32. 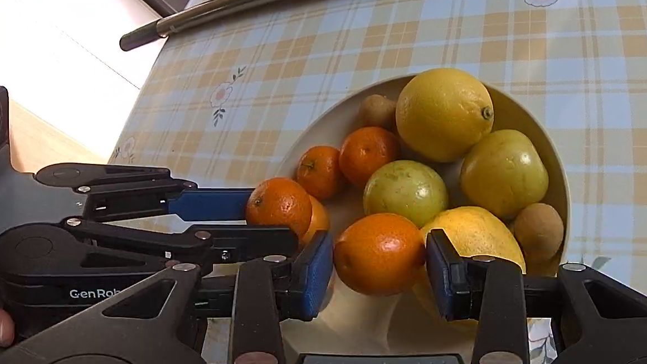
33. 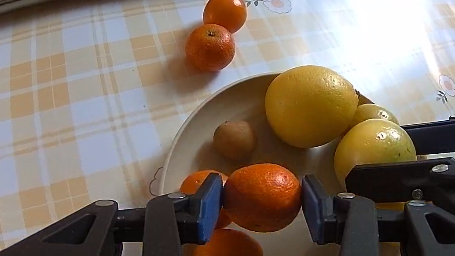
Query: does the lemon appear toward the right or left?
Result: right
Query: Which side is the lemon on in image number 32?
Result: right
